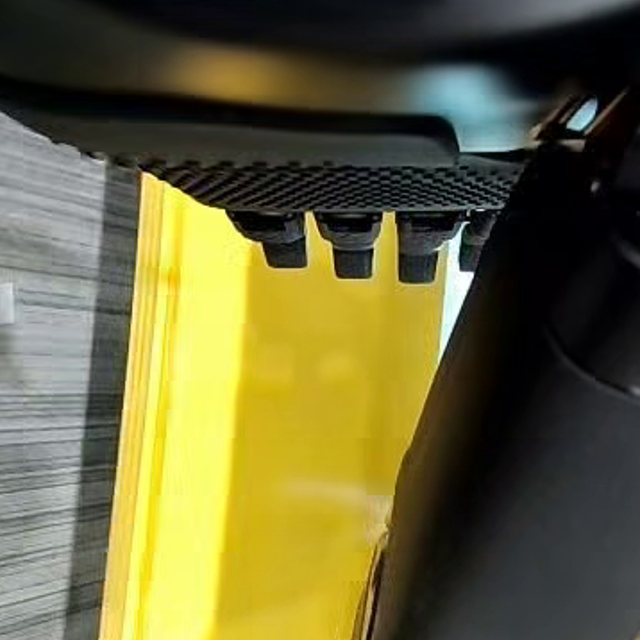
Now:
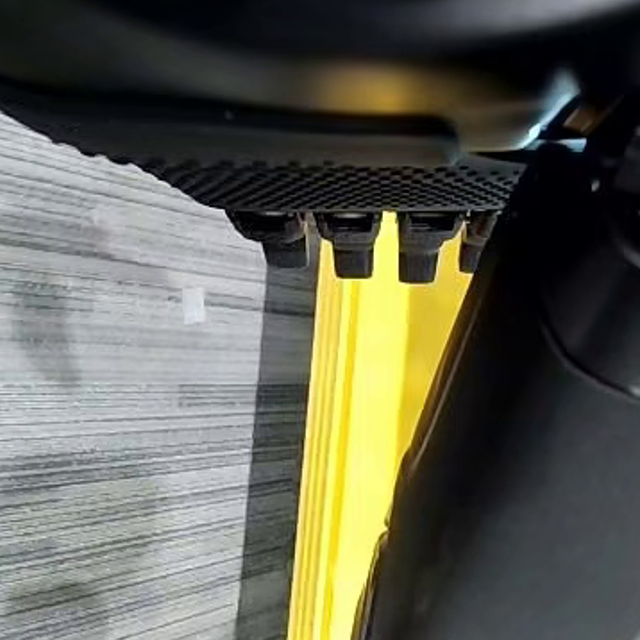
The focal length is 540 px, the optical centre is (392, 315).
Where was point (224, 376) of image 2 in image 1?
[41, 385]
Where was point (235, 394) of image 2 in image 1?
[56, 405]
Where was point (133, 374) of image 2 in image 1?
out of view
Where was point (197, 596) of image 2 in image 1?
[6, 636]
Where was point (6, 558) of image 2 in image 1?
out of view
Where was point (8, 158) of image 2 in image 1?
out of view
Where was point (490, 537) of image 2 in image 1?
on the gripper
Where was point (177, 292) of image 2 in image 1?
out of view
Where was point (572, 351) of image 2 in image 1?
on the gripper
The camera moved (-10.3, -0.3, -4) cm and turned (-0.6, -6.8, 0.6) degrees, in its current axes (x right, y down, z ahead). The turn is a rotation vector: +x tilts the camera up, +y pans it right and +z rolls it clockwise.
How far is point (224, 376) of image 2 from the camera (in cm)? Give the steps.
In image 1: (41, 385)
Lens distortion: small
Corrected for the turn = (41, 385) rotated by (0.6, 6.8, -0.6) degrees = (127, 378)
Parallax in x = 127 - 224 = -97 px
Pixels from centre = 127 - 392 = -265 px
Depth = (focal length · move right - pixels from centre · move ahead) / parallax = (540 · (-10.3) - (-265) · (-4)) / (-97) = (-5562 - 1060) / (-97) = -6622 / (-97) = 68.3 cm
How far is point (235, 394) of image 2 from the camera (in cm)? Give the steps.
In image 1: (56, 405)
Lens distortion: small
Corrected for the turn = (56, 405) rotated by (0.6, 6.8, -0.6) degrees = (140, 397)
Parallax in x = 140 - 235 = -95 px
Pixels from centre = 140 - 392 = -252 px
Depth = (focal length · move right - pixels from centre · move ahead) / parallax = (540 · (-10.3) - (-252) · (-4)) / (-95) = (-5562 - 1008) / (-95) = -6570 / (-95) = 69.2 cm
